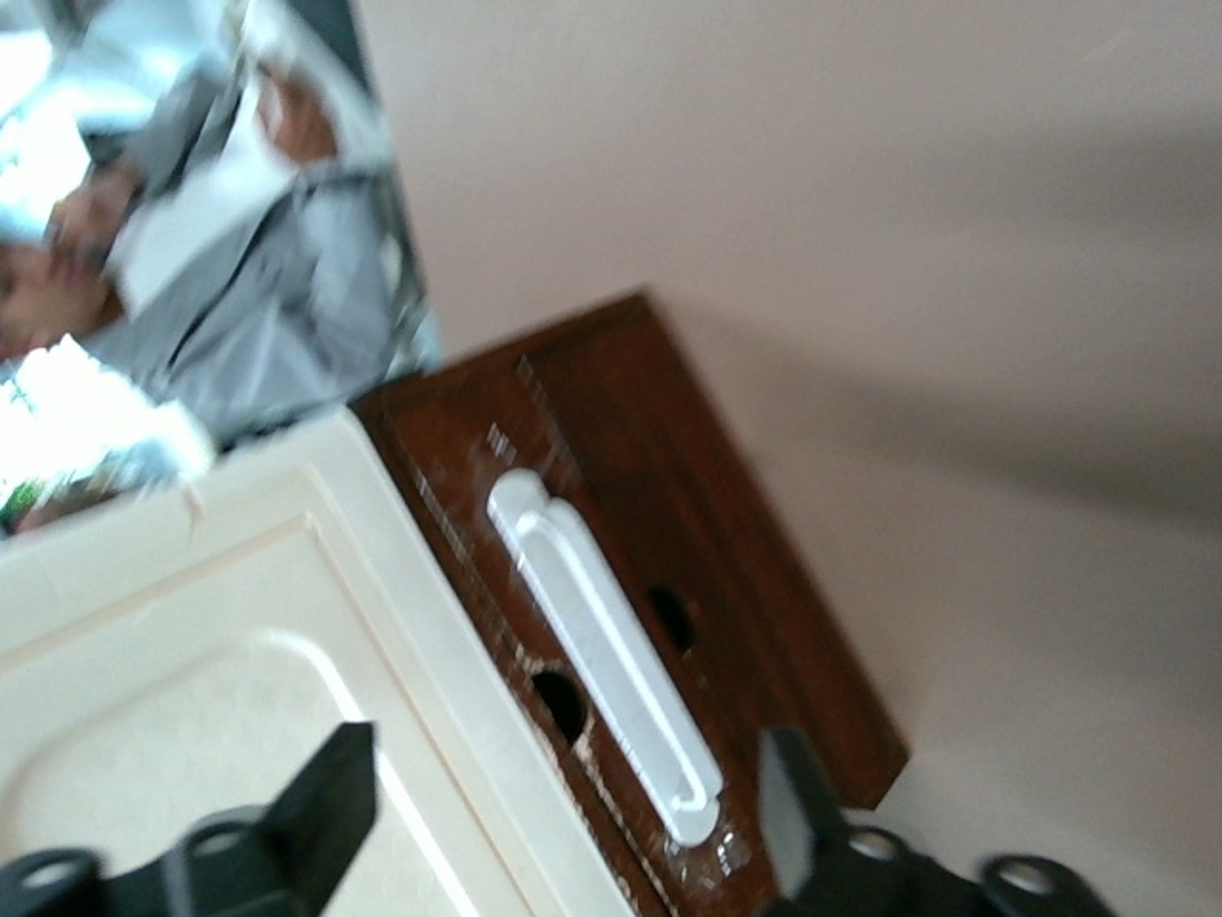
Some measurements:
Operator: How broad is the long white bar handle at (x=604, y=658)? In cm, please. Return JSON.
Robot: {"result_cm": 3.9}
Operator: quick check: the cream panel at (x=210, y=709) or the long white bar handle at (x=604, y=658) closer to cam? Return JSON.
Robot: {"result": "cream panel"}
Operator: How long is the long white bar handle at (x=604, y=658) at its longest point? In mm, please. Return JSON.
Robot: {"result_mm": 211}
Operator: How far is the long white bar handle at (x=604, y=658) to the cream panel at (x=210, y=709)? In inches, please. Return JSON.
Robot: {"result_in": 6.7}
